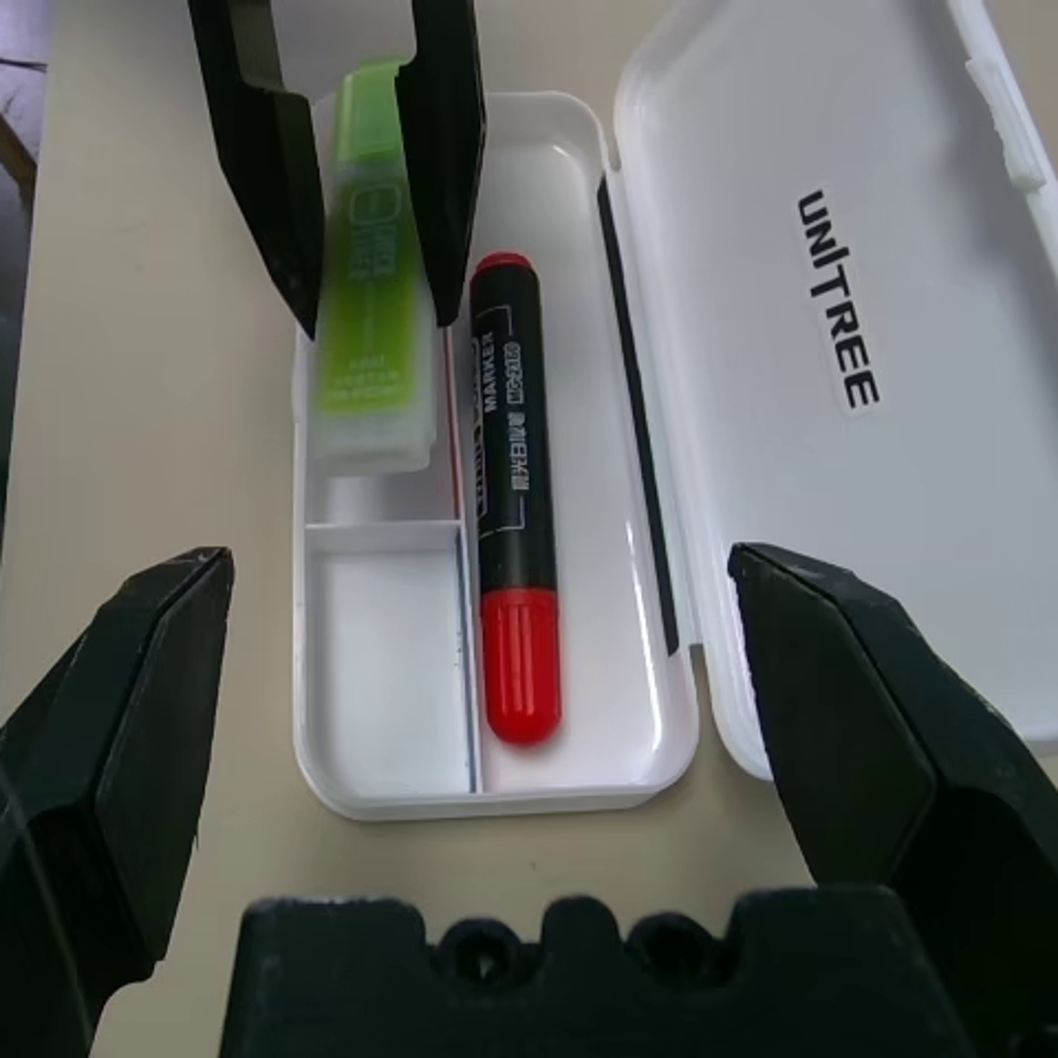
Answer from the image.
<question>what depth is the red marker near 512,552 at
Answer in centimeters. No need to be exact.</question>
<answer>About 20 cm</answer>
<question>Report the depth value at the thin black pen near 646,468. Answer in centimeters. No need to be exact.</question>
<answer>About 21 cm</answer>
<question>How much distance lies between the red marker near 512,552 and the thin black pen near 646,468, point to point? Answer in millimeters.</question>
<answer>About 43 mm</answer>
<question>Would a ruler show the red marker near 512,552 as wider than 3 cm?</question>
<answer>No</answer>
